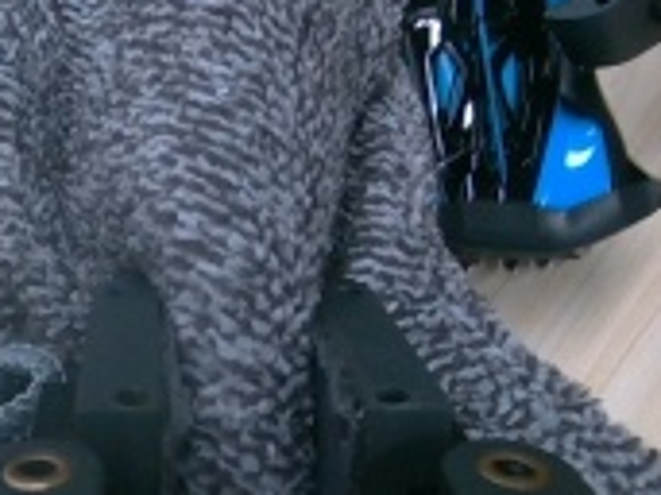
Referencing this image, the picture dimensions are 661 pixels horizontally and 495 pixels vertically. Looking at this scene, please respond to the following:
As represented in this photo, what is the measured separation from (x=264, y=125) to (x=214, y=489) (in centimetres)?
3.5

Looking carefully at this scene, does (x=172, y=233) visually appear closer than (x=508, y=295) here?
Yes

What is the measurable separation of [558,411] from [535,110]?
12.8cm

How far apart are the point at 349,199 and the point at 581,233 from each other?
10.4 cm

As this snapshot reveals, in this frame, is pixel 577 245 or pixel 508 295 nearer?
pixel 577 245

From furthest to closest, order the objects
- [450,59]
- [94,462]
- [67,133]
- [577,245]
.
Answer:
[450,59]
[577,245]
[67,133]
[94,462]

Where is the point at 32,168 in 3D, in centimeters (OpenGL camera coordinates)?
(-3.3, 0.9, -9.1)

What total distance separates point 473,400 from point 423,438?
0.92 inches

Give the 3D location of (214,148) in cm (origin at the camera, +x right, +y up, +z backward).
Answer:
(-1.1, 1.0, -8.1)

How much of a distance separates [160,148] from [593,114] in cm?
15.4

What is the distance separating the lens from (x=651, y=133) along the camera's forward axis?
0.251 meters

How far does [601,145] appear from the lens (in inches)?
8.19

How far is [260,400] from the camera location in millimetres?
77

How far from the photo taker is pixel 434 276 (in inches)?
3.86

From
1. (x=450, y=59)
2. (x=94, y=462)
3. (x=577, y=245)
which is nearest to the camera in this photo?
(x=94, y=462)

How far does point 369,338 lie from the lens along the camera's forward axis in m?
0.081

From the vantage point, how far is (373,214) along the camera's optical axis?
0.320 ft

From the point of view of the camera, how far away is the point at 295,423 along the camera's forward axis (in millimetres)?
79

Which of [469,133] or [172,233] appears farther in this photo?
[469,133]

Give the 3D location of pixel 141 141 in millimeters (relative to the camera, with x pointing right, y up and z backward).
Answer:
(-19, 11, -82)

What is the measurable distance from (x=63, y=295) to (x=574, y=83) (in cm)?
15.9

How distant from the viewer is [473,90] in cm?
20.8

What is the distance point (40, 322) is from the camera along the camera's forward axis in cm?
9.0
